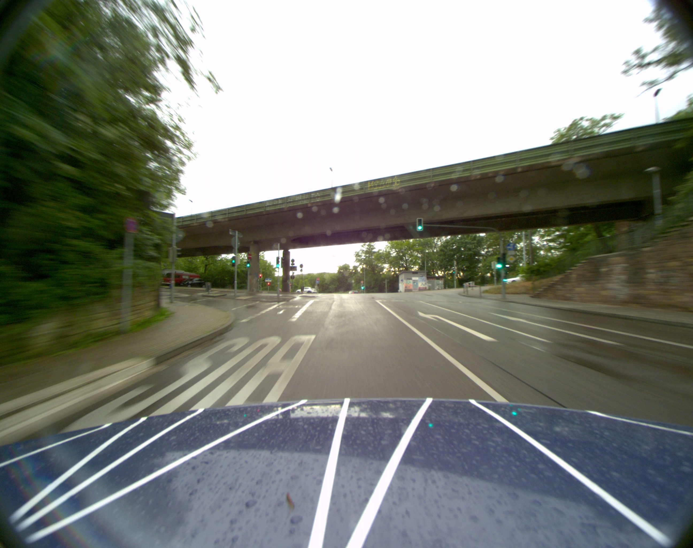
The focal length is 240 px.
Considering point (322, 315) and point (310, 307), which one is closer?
point (322, 315)

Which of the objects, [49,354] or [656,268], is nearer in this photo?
[49,354]

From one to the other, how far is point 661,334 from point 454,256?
157 feet

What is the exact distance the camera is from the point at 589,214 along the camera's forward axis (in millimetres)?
18841

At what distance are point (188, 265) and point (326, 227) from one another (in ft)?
129

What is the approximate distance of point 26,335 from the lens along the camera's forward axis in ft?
14.0

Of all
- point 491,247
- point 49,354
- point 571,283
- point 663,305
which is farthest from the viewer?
point 491,247

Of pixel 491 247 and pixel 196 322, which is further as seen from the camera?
pixel 491 247

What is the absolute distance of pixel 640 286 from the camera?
438 inches

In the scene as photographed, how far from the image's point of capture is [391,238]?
2599cm

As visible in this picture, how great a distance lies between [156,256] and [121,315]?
3.20 meters

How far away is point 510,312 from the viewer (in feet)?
41.9

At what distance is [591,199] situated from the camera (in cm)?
1490

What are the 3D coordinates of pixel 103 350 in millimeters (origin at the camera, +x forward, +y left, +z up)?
(5268, 5293, -1601)

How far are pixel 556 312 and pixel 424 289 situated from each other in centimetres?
3672

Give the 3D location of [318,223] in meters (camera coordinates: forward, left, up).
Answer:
(22.90, 2.79, 4.97)

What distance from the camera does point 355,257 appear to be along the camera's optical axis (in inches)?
2959

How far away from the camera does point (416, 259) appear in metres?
59.8

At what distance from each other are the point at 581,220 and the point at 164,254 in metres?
28.0

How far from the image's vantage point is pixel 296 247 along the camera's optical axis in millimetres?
30583

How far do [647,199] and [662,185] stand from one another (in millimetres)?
984

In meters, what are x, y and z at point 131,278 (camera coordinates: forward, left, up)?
(6.52, 5.80, -0.04)

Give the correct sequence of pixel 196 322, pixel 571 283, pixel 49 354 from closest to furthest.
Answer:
pixel 49 354 < pixel 196 322 < pixel 571 283
